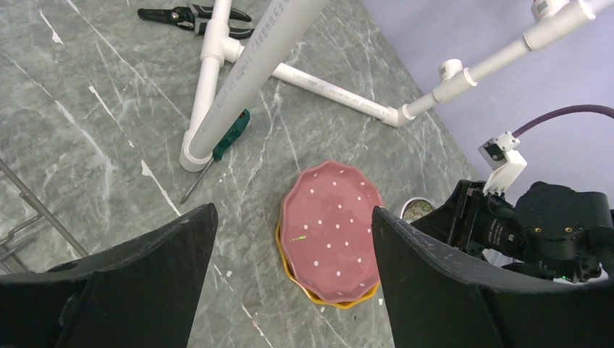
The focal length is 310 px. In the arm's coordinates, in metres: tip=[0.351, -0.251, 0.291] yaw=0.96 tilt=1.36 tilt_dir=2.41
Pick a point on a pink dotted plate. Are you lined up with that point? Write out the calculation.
Pink dotted plate: at (333, 197)
Where the gripper would land if lowered straight down: (191, 276)
Gap right in the picture ≈ 0.176 m
Gap up in the picture ≈ 0.121 m
Picture right, in the arm's axes = (cos(yaw), sin(yaw)) = (cos(0.96), sin(0.96)) = (0.574, 0.819)
Picture up, in the arm's axes = (-sin(yaw), cos(yaw)) = (-0.819, 0.574)
Move = gap right × picture right + gap up × picture up = 0.176 × (0.574, 0.819) + 0.121 × (-0.819, 0.574) = (0.002, 0.214) m
Target = tip + move = (0.351, -0.251) + (0.002, 0.214) = (0.353, -0.037) m
Distance to move = √(0.002² + 0.214²) = 0.214 m
Lined up (within 0.02 m)? 0.214 ≥ 0.02, so no
